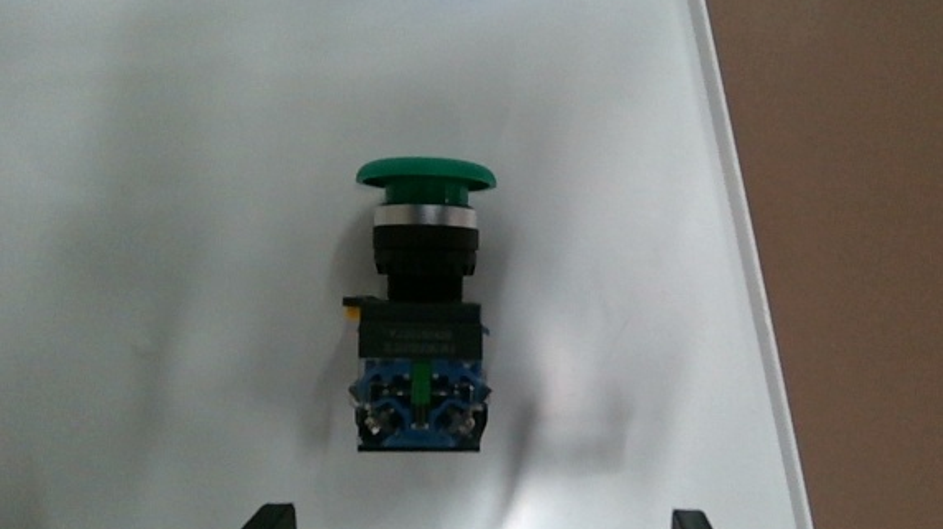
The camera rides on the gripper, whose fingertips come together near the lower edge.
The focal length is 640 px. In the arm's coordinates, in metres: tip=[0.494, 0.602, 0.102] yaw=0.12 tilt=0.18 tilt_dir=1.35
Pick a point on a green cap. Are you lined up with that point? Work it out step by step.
Green cap: at (412, 178)
Spot straight below the gripper: (489, 489)
Offset right in the image ≈ -0.019 m
Offset up in the image ≈ 0.091 m
Image right, in the arm's axes = (cos(yaw), sin(yaw)) = (cos(0.12), sin(0.12)) = (0.993, 0.120)
Image up, in the arm's axes = (-sin(yaw), cos(yaw)) = (-0.120, 0.993)
Move = offset right × image right + offset up × image up = -0.019 × (0.993, 0.120) + 0.091 × (-0.120, 0.993) = (-0.030, 0.088) m
Goal = tip + move = (0.494, 0.602) + (-0.030, 0.088) = (0.464, 0.690) m
Length of the move = √((-0.030)² + 0.088²) = 0.093 m
Lined up (within 0.02 m)? 0.093 ≥ 0.02, so no
